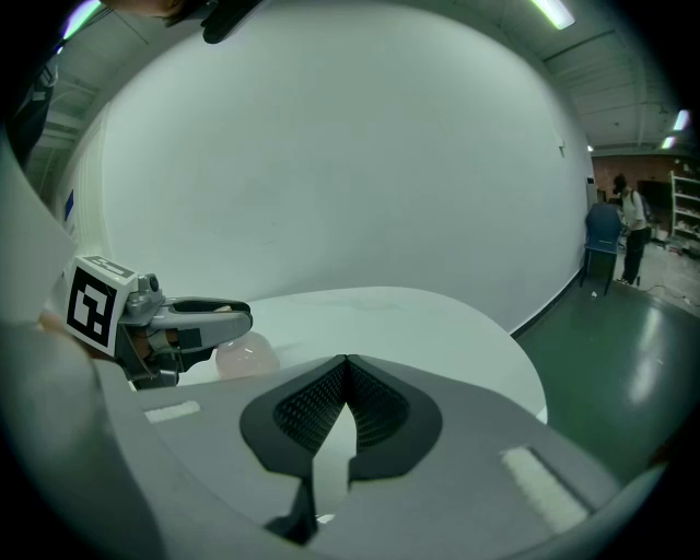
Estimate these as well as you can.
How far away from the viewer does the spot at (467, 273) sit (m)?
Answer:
~0.568 m
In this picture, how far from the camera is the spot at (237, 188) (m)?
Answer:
~0.390 m
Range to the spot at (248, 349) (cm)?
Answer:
~15.1 cm
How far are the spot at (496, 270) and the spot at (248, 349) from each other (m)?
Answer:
~0.869 m
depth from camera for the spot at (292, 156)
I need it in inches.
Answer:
~15.3 in
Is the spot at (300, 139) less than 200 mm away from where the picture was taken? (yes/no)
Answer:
no
